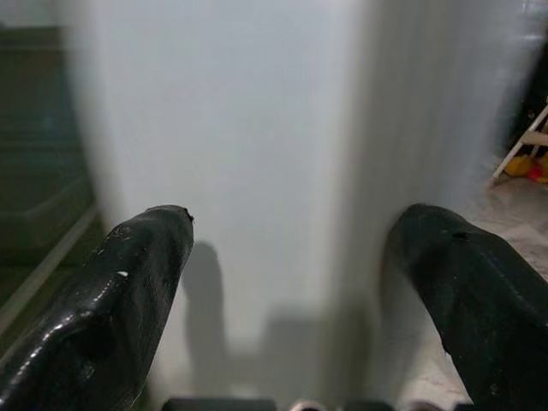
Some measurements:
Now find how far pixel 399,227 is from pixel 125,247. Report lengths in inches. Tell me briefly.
Estimated: 2.9 inches.
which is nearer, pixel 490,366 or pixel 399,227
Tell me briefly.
Should be pixel 490,366.
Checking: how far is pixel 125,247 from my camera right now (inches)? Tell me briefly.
Around 2.8 inches.
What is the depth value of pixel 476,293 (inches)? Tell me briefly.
Close to 2.8 inches.
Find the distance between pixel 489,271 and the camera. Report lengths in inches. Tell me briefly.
Somewhere near 2.7 inches.
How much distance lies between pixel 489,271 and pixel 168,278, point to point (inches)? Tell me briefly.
About 2.7 inches.
